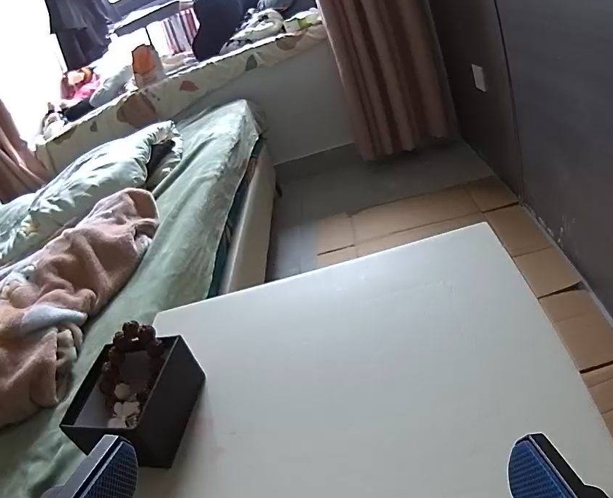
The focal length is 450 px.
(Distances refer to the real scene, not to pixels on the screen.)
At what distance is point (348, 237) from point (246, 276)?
529 millimetres

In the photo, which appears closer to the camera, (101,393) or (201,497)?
(201,497)

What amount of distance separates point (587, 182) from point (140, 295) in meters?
0.92

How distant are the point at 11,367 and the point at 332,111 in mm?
1707

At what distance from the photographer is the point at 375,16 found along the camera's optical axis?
1.57 meters

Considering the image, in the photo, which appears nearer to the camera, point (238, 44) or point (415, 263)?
point (415, 263)

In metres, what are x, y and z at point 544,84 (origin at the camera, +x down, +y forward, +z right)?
(-0.414, 0.920, 0.559)

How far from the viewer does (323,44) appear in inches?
69.78

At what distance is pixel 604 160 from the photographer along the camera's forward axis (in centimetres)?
74.4

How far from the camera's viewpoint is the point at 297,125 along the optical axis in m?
1.97

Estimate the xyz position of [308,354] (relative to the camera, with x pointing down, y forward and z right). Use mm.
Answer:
(103, 430, 2)

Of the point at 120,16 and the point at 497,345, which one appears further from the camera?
the point at 120,16

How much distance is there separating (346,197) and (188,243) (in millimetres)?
1041

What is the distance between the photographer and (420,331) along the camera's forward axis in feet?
1.33

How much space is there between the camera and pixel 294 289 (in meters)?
0.53

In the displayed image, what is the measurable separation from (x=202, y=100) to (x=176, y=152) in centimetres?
74.9

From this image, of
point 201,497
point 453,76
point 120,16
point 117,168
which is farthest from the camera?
point 120,16

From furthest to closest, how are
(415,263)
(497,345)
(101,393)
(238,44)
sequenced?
(238,44), (415,263), (101,393), (497,345)

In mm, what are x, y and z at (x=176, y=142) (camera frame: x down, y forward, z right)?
(-337, 1332, -399)

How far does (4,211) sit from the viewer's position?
1287mm

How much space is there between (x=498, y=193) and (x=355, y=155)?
76.8 cm

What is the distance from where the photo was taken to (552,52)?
0.82m

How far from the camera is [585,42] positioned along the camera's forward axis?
671 millimetres
